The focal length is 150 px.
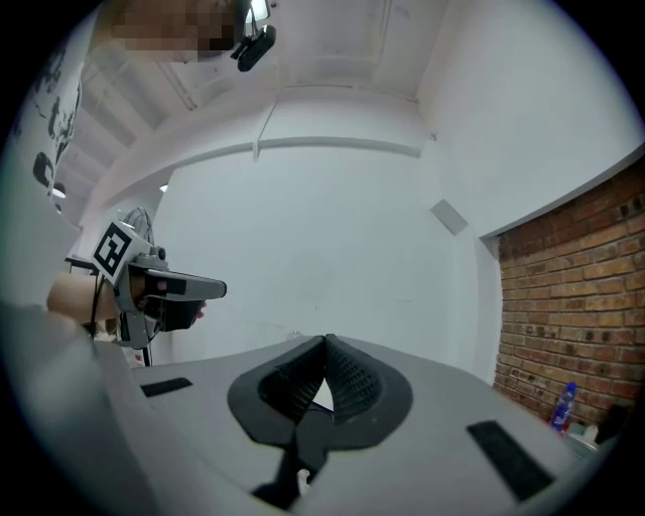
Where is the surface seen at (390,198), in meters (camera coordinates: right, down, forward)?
(0.470, -0.426, 0.982)

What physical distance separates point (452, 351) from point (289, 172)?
1.729 meters

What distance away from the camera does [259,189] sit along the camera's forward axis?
1049 mm

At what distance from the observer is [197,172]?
3.805 ft

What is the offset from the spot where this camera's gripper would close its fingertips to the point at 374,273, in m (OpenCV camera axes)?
(0.310, 0.037, 0.777)

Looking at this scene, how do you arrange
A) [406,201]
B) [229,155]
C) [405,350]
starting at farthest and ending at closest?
[229,155], [406,201], [405,350]

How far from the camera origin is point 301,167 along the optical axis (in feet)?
3.508

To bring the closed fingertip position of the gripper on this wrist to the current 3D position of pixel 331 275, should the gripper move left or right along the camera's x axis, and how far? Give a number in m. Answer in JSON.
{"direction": "right", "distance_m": 0.050}

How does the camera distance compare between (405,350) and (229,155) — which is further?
(229,155)

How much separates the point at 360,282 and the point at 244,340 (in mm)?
817

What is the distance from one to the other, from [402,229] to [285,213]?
2.587 feet

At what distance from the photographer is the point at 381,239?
924 millimetres

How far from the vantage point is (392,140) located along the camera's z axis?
103.3 cm

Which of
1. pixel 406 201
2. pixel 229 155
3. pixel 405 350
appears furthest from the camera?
pixel 229 155

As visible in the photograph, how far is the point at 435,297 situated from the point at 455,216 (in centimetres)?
55.2

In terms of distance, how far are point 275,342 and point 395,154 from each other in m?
1.669

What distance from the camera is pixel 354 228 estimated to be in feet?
3.105

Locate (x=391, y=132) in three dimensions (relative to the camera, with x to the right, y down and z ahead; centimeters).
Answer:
(60.0, -111.7, 105.7)

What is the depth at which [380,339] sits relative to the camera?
804 mm

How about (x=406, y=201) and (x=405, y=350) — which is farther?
(x=406, y=201)

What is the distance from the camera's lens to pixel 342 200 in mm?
993

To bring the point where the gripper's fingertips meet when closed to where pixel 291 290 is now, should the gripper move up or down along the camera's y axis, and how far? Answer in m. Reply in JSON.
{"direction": "down", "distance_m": 0.140}

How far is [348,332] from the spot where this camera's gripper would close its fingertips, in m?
0.821

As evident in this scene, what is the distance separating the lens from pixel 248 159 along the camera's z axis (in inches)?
44.51

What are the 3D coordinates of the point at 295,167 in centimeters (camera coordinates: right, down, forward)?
(-21.7, -70.6, 107.3)

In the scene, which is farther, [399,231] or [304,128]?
[304,128]

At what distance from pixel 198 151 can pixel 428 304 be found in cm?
248.4
